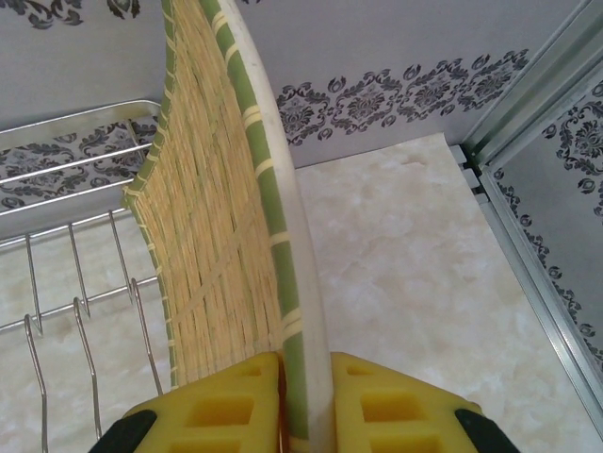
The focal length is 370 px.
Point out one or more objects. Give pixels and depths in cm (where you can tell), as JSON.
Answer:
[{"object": "yellow woven-textured square plate", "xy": [217, 208]}, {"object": "prongs", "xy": [78, 318], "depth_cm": 27.4}]

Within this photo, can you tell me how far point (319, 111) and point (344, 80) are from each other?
3.2cm

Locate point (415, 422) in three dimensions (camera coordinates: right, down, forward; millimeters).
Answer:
(19, 32, 61)

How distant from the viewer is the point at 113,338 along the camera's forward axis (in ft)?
0.90

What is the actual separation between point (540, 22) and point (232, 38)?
0.918 ft

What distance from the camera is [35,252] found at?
0.29 m

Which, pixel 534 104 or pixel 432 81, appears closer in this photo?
pixel 432 81

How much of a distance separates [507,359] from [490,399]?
1.44 inches

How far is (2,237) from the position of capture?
0.934ft

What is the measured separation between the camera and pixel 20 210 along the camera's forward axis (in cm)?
26.7

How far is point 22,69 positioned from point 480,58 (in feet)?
0.97

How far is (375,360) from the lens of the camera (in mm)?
290

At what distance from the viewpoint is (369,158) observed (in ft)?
1.17

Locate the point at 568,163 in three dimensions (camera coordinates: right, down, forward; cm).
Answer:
(23.7, -5.9, 32.6)

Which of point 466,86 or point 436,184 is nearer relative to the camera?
point 466,86

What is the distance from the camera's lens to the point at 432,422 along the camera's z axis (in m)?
0.06

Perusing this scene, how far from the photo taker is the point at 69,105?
0.668 ft
